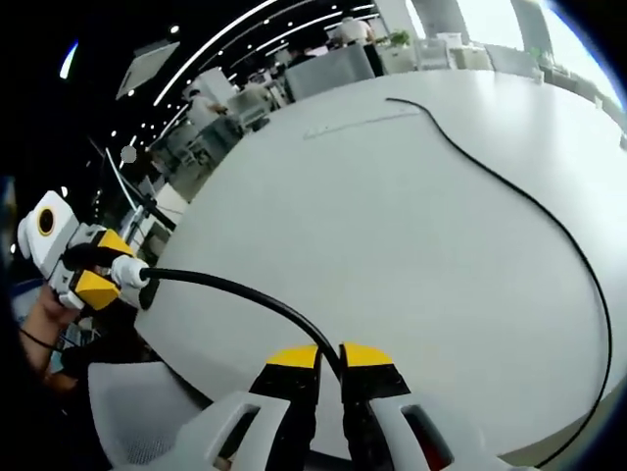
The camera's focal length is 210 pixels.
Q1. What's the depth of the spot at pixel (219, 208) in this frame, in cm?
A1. 46.3 centimeters.

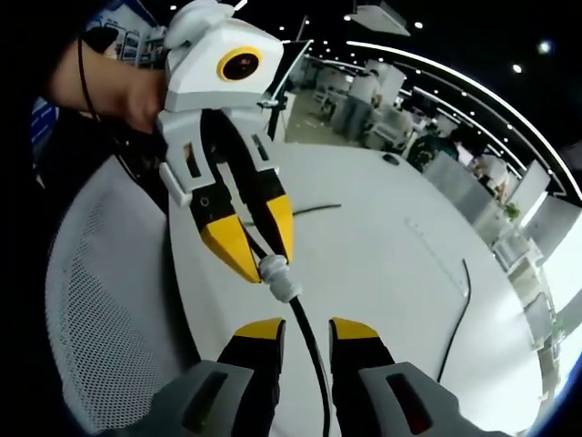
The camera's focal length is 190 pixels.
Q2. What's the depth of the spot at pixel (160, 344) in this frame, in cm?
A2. 15.8 centimeters.

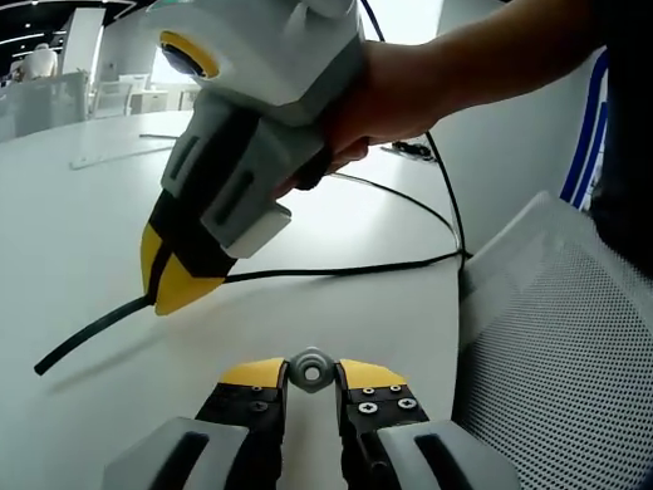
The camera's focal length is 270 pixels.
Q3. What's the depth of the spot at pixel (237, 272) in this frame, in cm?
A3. 21.7 centimeters.

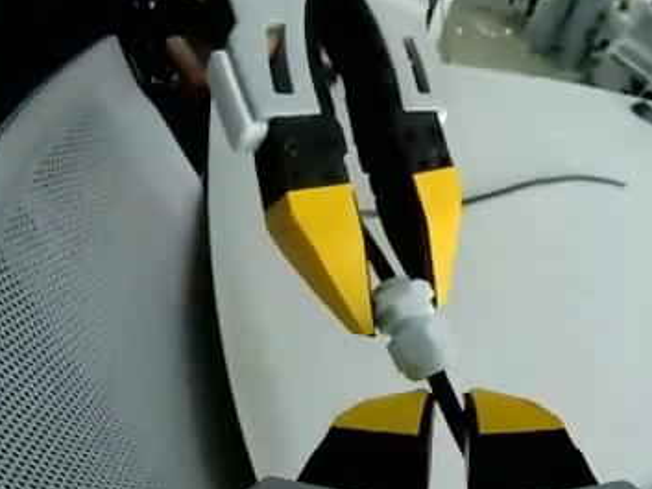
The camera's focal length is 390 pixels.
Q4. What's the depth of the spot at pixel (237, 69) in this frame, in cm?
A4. 10.1 centimeters.

